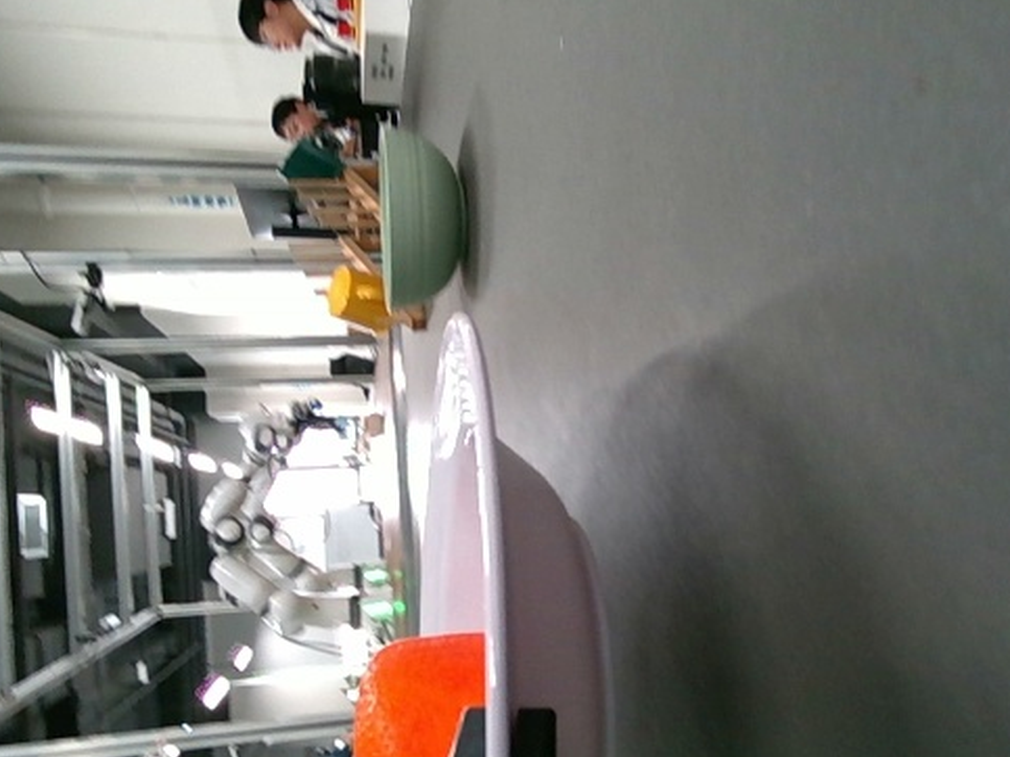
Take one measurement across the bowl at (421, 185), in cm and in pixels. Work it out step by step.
Actual span: about 11.5 cm
Opposite edges: (420, 135), (425, 303)
Apparent span = sqrt((425 - 420)^2 + (303 - 135)^2) = 168 px
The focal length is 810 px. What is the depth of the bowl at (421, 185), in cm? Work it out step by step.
Depth = focal length * actual span / apparent span = 810 * 11.5 / 168 = 55.4 cm
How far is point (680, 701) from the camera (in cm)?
21.3
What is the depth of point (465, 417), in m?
0.250
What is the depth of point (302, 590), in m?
2.605
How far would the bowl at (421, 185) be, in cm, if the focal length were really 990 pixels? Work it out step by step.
Depth = focal length * actual span / apparent span = 990 * 11.5 / 168 = 67.8 cm
